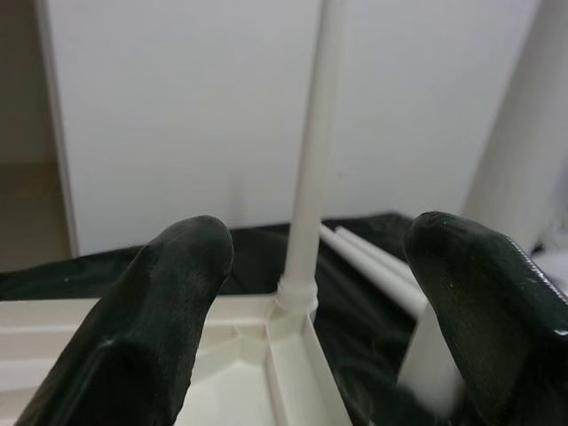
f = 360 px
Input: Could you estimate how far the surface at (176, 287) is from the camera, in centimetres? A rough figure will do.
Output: 7 cm.
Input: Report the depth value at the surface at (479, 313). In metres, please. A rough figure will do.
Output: 0.07 m.
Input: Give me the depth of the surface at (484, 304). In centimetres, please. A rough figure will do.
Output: 7 cm.
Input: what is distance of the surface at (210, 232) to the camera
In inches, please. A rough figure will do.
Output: 3 in.
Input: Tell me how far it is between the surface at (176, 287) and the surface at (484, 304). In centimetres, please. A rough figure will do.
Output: 6 cm.
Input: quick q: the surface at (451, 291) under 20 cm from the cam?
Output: Yes.
